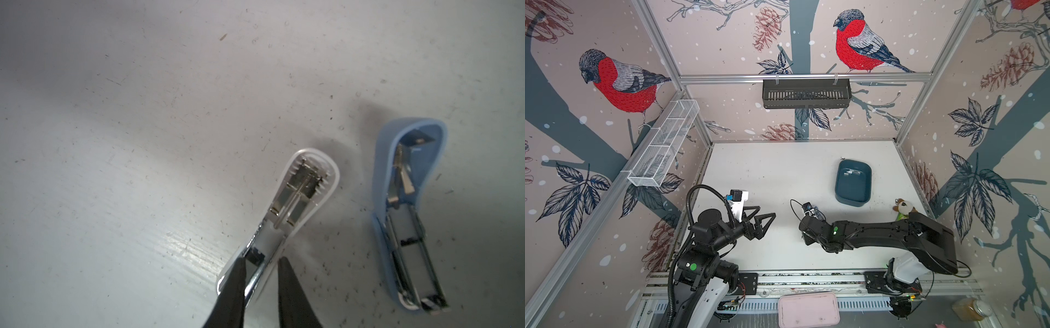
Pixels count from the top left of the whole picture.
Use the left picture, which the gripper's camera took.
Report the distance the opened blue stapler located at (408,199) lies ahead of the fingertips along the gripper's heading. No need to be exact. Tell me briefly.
About 26 millimetres, forward only.
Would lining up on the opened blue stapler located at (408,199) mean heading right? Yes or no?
yes
